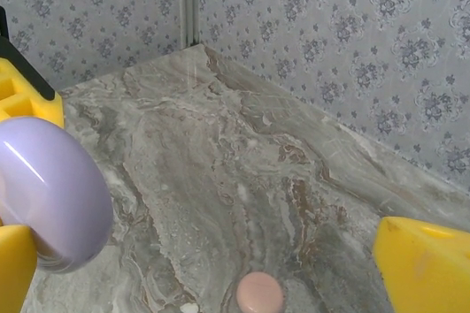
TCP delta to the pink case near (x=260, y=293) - 63mm right; 267mm down; 178mm forward
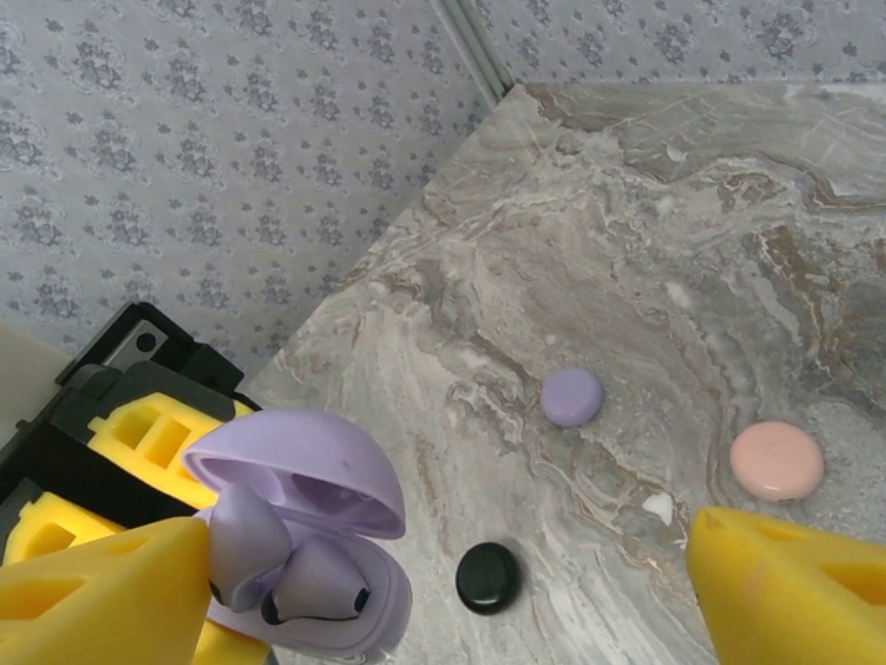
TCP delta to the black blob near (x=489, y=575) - 31mm right; 246mm down; 202mm forward
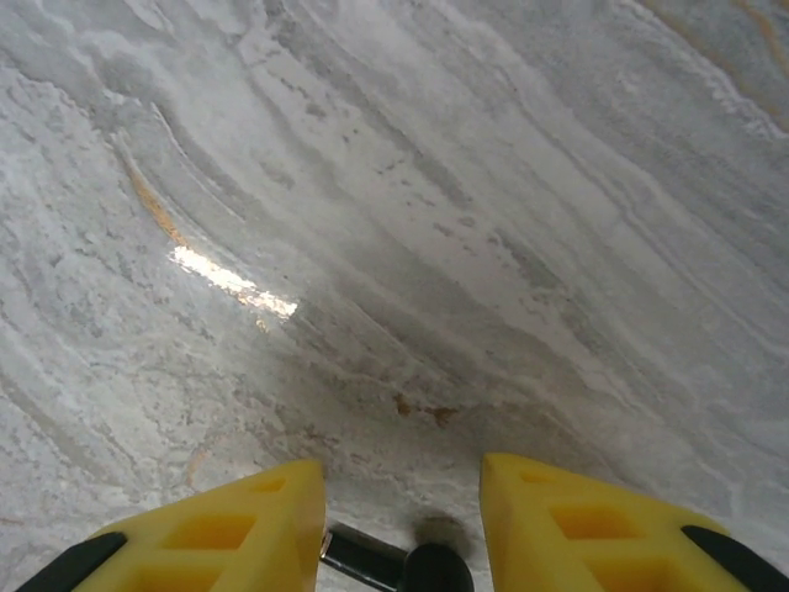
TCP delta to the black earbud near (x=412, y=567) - 2mm right; 16mm down; 7mm back
